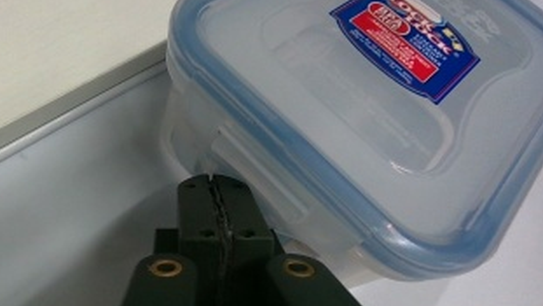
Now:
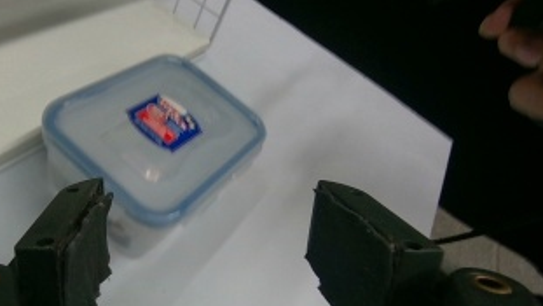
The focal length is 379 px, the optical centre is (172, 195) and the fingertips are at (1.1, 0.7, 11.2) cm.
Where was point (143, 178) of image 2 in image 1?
[387, 159]
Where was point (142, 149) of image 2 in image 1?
[376, 92]
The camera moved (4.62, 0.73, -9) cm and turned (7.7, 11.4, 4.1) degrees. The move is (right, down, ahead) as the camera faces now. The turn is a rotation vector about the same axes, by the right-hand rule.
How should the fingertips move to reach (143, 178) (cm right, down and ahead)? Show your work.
Match in image 1: (387, 159)
Lens distortion: small
Without the rotation = (387, 159) rotated by (-7.7, -11.4, -4.1) degrees = (294, 200)
Parallax in x = 294 − 143 = 151 px
Pixels from centre = 294 − 172 = 122 px
Depth = (focal length × move right − pixels from centre × move ahead) / parallax = (379 × 4.62 − 122 × (-9)) / 151 = (1750.98 − (-1098)) / 151 = 2848.98 / 151 = 18.9 cm
Right of the camera = (x − centre x) × depth / focal length = (143 − 172) × 18.9 / 379 = -1.4 cm
Down from the camera = (y − centre y) × depth / focal length = (178 − 195) × 18.9 / 379 = -0.8 cm
From the fingertips = (right, down, depth) − fingertips = (-1.4, -0.8, 18.9) − (1.1, 0.7, 11.2) = (-2.5, -1.5, 7.7) cm
If I closed now, would that point be between the fingertips? no
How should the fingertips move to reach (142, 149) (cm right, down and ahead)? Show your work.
Match in image 1: (376, 92)
Lens distortion: small
Without the rotation = (376, 92) rotated by (-7.7, -11.4, -4.1) degrees = (278, 141)
Parallax in x = 278 − 142 = 136 px
Pixels from centre = 278 − 172 = 106 px
Depth = (focal length × move right − pixels from centre × move ahead) / parallax = (379 × 4.62 − 106 × (-9)) / 136 = (1750.98 − (-954)) / 136 = 2704.98 / 136 = 19.9 cm
Right of the camera = (x − centre x) × depth / focal length = (142 − 172) × 19.9 / 379 = -1.6 cm
Down from the camera = (y − centre y) × depth / focal length = (149 − 195) × 19.9 / 379 = -2.4 cm
From the fingertips = (right, down, depth) − fingertips = (-1.6, -2.4, 19.9) − (1.1, 0.7, 11.2) = (-2.7, -3.1, 8.7) cm
If I closed now, would that point be between the fingertips? no
